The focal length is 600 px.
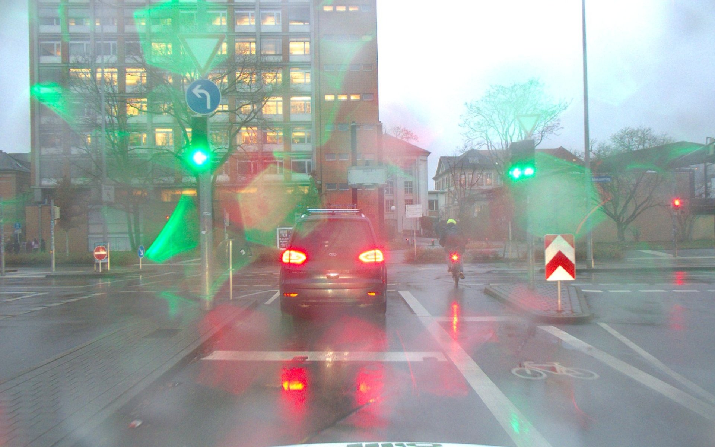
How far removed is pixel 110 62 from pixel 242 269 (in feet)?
12.8

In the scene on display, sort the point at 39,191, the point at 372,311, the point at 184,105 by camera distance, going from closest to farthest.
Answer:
the point at 372,311 → the point at 184,105 → the point at 39,191

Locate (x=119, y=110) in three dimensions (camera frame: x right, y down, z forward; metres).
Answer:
(-4.03, -1.73, 9.94)

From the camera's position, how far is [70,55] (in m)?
9.41

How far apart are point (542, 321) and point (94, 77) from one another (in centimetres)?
835

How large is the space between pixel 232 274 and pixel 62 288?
1763cm

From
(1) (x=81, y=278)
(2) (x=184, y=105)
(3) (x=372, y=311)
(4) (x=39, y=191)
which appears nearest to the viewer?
(3) (x=372, y=311)

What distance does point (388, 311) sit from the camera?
31.6 feet

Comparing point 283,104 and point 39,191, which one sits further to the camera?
point 39,191

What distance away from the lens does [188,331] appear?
815 cm

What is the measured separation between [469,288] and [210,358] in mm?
4992

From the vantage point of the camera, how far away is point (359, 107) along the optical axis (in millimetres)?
76301

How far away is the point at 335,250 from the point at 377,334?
142 centimetres

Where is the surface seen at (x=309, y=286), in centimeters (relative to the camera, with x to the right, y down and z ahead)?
(-86, 101, 957)

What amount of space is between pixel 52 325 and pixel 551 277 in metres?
21.9

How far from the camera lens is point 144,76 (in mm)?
10035

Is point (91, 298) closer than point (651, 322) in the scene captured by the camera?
No

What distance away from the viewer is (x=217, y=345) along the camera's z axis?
7.71 meters

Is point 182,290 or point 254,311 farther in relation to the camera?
point 182,290

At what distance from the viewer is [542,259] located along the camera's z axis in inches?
406

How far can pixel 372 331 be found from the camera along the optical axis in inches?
371

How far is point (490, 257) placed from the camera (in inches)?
412

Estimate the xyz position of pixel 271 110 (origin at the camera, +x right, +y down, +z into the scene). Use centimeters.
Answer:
(-162, -183, 1057)
